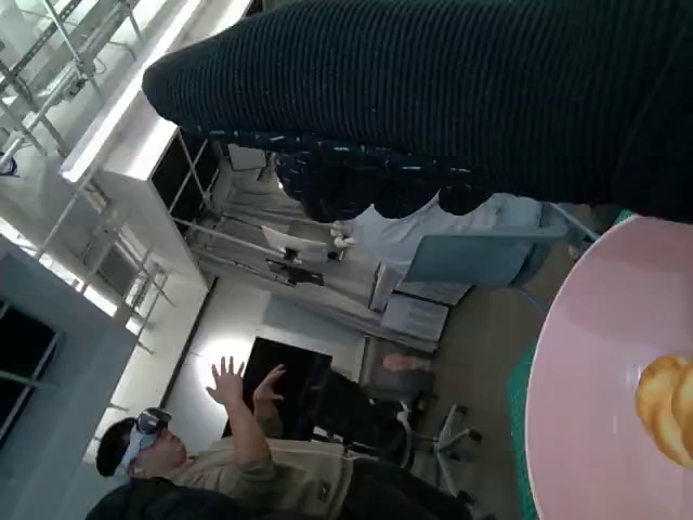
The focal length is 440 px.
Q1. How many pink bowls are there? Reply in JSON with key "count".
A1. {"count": 1}

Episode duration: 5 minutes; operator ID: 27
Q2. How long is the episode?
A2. The episode lasts 5 minutes.

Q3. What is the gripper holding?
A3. Nothing

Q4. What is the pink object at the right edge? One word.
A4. Bowl

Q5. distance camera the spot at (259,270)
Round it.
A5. ~4.2 m

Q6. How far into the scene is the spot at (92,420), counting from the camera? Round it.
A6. ~3.2 m

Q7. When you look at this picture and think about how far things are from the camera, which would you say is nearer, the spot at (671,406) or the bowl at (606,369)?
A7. the spot at (671,406)

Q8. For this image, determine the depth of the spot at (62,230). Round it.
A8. ~2.8 m

